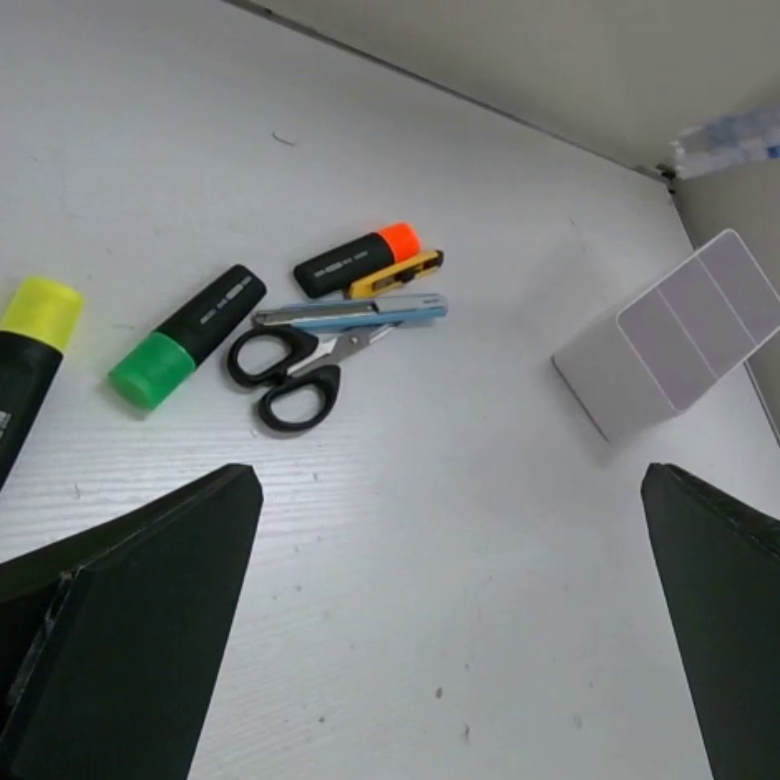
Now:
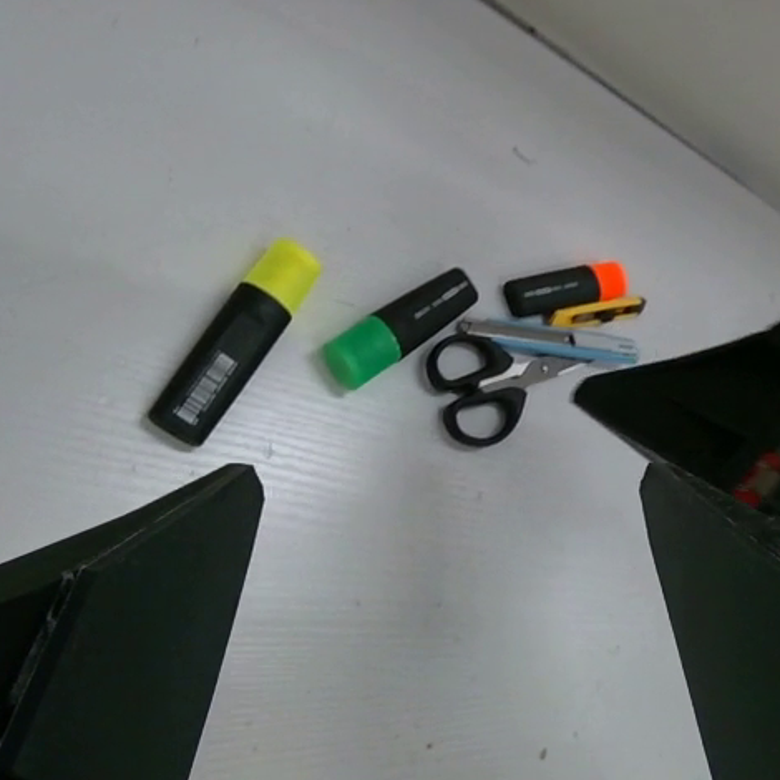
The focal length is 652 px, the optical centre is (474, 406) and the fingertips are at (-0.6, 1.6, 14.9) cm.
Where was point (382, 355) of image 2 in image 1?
[174, 368]
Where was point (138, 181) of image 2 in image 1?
out of view
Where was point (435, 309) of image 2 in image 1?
[221, 310]
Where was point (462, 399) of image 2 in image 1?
[273, 389]
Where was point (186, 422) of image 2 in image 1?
out of view
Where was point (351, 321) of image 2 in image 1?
[132, 343]
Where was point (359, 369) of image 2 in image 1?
[152, 388]
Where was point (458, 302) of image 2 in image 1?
[246, 298]
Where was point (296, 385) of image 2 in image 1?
[88, 420]
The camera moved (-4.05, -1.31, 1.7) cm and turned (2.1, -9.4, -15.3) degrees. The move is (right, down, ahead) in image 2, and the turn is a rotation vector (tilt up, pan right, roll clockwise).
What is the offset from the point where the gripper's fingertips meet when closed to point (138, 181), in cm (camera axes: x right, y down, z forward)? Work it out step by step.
Match in image 1: out of view, so can't triangulate
Depth ≈ 28.2 cm
Right of the camera ≈ -14.7 cm
Down from the camera ≈ -9.8 cm
Offset = (right, down, depth) - fingertips = (-14.7, -9.8, 28.2) - (-0.6, 1.6, 14.9) = (-14.1, -11.4, 13.3) cm
Is that point where the fingertips would close? no
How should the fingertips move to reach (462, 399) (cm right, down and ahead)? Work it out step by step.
Match in image 1: (273, 389)
Lens distortion: small
Without the rotation = (273, 389) rotated by (-2.1, 9.4, 15.3) degrees = (392, 376)
Disparity in x = 392 - 462 = -70 px
Pixels from centre = 392 - 474 = -82 px
Depth = (focal length · move right - pixels from centre · move ahead) / disparity = (652 · (-4.05) - (-82) · 1.7) / (-70) = (-2640.6 - (-139.4)) / (-70) = -2501.2 / (-70) = 35.7 cm
Right of the camera = (x - centre x) · depth / focal length = (462 - 474) · 35.7 / 652 = -0.7 cm
Down from the camera = (y - centre y) · depth / focal length = (399 - 406) · 35.7 / 652 = -0.4 cm
Offset = (right, down, depth) - fingertips = (-0.7, -0.4, 35.7) - (-0.6, 1.6, 14.9) = (-0.1, -2.0, 20.8) cm
Is that point where the fingertips would close? no
